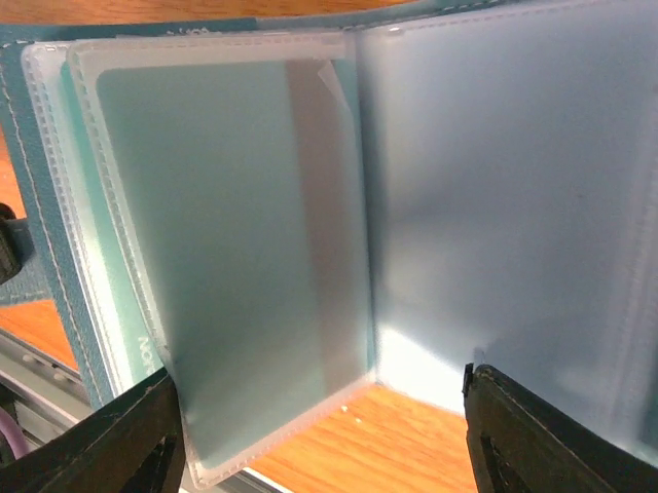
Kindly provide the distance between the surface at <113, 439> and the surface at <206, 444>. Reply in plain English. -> The actual distance between the surface at <113, 439> and the surface at <206, 444> is close to 31 millimetres.
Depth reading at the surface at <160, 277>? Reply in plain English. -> The surface at <160, 277> appears at a camera distance of 77 millimetres.
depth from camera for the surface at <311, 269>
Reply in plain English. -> The surface at <311, 269> sits 99 millimetres from the camera.
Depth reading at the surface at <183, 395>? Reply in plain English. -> The surface at <183, 395> appears at a camera distance of 85 millimetres.
